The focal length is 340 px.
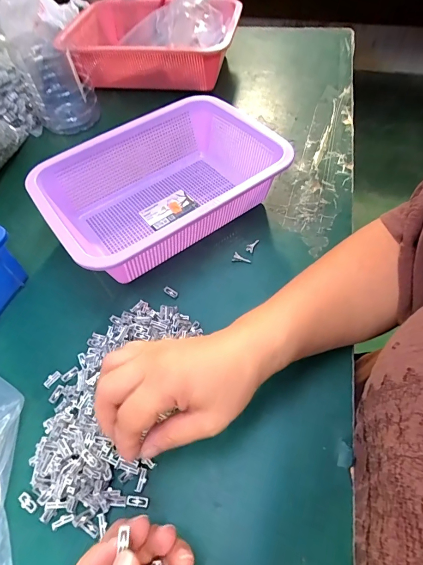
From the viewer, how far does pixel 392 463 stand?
0.189m

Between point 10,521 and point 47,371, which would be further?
point 47,371

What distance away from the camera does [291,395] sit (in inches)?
11.56

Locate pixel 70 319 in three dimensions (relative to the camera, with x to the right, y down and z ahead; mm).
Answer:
(-150, 40, 365)

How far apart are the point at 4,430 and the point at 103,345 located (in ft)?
0.340

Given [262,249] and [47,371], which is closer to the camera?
[47,371]

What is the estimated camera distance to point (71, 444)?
0.276 meters

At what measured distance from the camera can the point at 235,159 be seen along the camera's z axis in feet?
1.502

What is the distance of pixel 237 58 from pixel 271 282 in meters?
0.506

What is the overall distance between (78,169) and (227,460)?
14.32 inches

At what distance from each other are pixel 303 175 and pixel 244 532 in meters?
0.404

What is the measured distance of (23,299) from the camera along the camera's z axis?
0.389 meters

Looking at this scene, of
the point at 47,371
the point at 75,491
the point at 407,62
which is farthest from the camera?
the point at 407,62

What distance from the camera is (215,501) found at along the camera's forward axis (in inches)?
10.26

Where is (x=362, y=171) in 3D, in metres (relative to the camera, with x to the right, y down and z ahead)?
(0.624, -0.458, 1.421)

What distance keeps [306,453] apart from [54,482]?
19.8 centimetres

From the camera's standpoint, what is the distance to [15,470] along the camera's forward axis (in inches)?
11.02

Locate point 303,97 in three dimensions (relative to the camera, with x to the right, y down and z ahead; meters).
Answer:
(0.155, -0.311, 0.578)

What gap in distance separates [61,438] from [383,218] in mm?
339

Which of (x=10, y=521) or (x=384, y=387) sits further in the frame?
(x=10, y=521)

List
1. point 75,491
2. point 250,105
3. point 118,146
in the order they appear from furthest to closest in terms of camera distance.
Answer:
point 250,105
point 118,146
point 75,491

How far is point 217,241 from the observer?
411mm

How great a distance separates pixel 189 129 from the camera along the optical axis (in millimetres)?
472
